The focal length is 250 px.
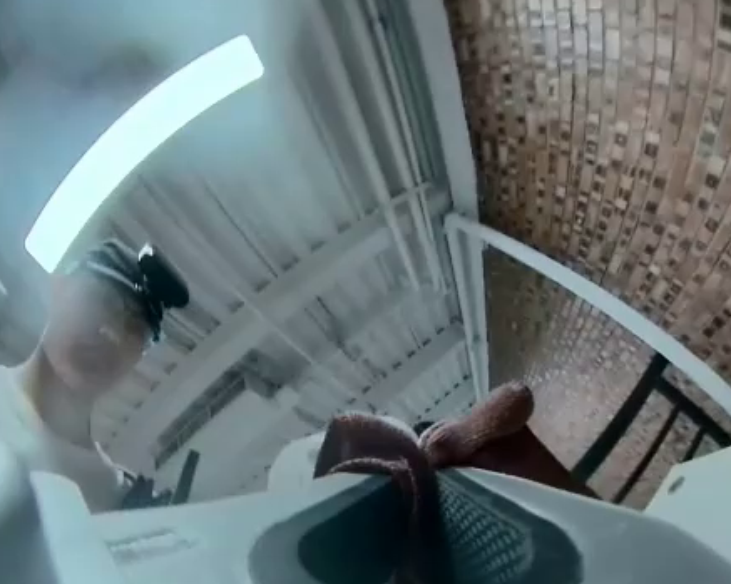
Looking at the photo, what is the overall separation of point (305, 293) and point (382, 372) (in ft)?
5.667

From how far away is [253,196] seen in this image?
1601 millimetres

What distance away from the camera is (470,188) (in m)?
1.572

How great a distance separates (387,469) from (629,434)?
240.0cm

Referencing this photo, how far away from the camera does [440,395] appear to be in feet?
13.839

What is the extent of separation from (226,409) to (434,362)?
226.7 cm

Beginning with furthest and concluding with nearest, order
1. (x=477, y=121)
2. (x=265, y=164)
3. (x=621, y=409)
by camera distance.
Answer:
(x=265, y=164)
(x=477, y=121)
(x=621, y=409)

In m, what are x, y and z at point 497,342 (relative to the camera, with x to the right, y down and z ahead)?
(1.432, 0.523, 2.470)

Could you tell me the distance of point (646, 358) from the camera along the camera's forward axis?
82.4 centimetres

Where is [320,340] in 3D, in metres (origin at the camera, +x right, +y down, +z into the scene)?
(-0.432, 0.446, 2.384)

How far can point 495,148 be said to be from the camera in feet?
3.958

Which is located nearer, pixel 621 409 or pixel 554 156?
pixel 621 409

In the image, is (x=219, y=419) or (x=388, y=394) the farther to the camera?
(x=388, y=394)

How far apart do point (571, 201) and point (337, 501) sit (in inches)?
55.36

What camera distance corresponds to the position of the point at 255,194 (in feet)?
5.250

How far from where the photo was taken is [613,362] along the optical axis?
1075 millimetres

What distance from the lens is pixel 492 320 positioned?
7.605ft

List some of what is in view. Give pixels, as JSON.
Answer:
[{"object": "cloth", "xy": [415, 467]}]
